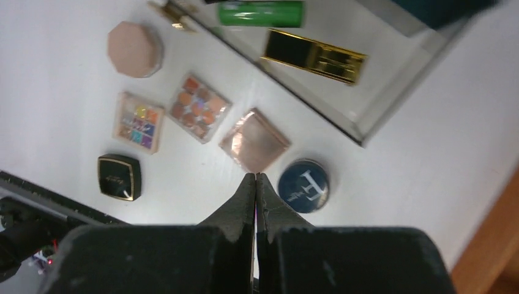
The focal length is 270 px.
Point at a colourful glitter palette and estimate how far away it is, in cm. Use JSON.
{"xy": [139, 116], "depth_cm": 37.6}
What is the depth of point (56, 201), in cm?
47.3
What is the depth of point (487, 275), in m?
0.267
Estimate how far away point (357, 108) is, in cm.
30.2
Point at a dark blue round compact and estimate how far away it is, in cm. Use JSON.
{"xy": [303, 186], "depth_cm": 31.6}
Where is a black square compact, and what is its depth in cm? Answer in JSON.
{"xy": [117, 166], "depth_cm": 39.4}
